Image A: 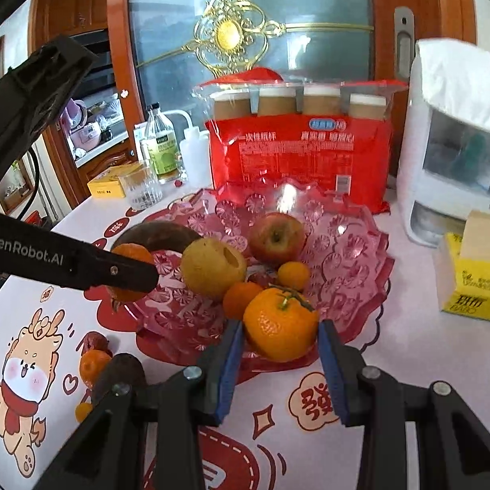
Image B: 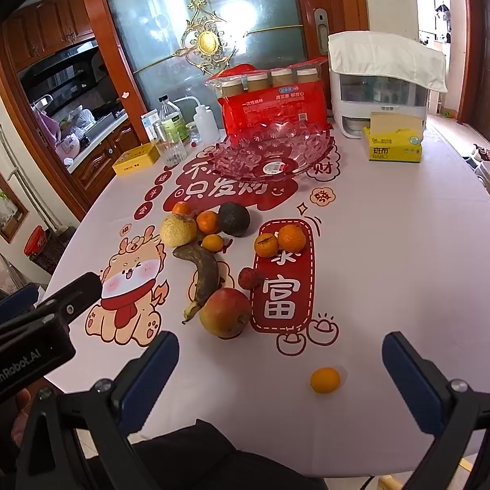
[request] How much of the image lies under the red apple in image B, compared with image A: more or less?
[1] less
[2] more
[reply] 1
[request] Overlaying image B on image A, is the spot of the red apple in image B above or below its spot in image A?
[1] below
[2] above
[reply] 1
